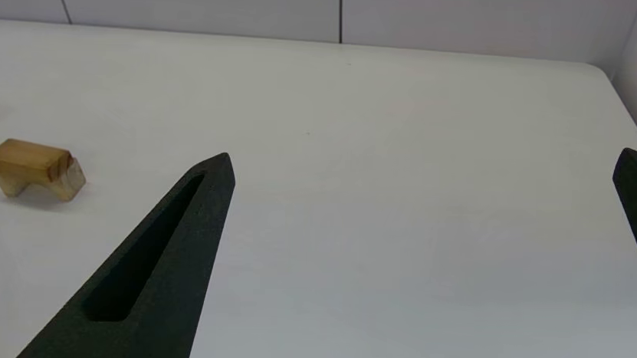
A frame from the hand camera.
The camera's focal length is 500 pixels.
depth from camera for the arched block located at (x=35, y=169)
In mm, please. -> Approx. 444 mm
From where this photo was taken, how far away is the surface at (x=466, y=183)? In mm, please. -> Approx. 472 mm
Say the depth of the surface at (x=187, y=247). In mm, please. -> Approx. 98 mm
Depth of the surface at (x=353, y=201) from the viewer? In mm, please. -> Approx. 457 mm
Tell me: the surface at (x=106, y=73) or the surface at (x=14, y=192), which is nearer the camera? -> The surface at (x=14, y=192)
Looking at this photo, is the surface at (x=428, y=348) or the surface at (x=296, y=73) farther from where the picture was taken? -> The surface at (x=296, y=73)
